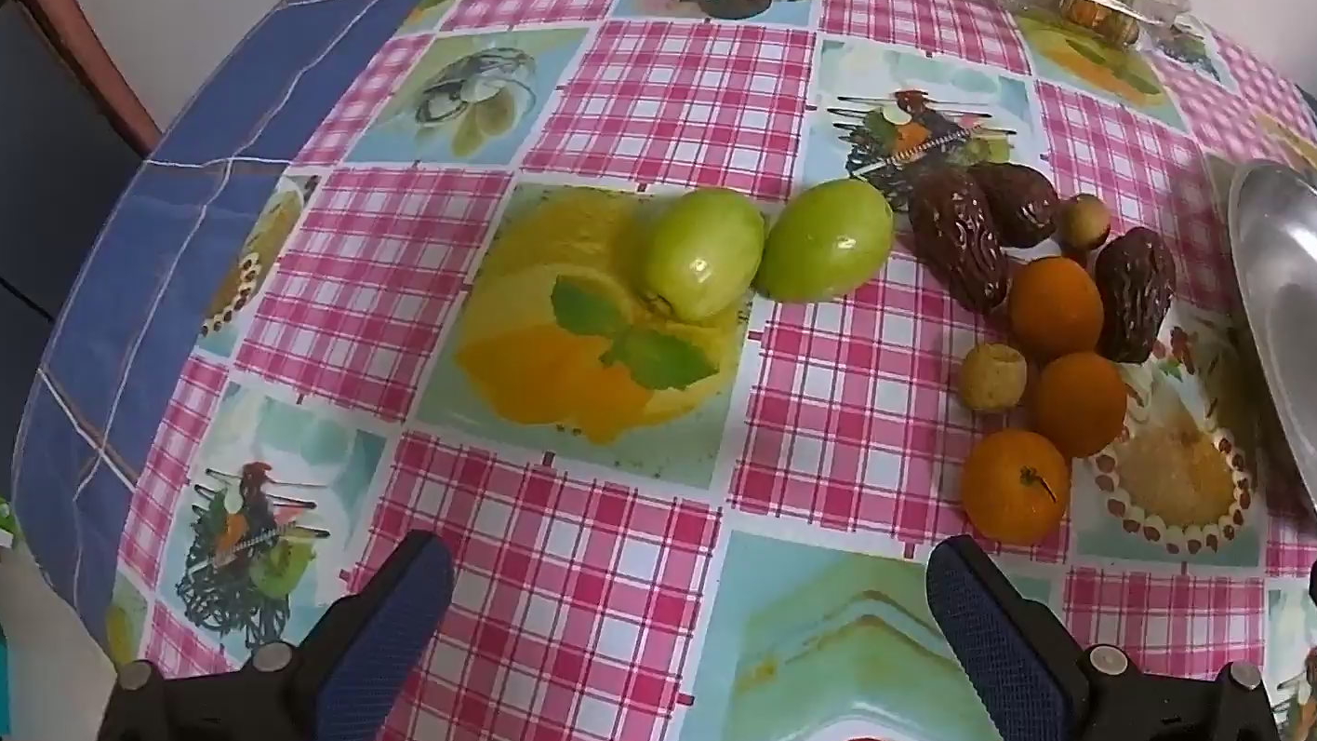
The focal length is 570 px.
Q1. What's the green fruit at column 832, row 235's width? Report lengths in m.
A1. ~0.040 m

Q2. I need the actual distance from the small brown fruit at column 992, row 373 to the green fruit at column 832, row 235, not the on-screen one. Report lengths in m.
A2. ~0.071 m

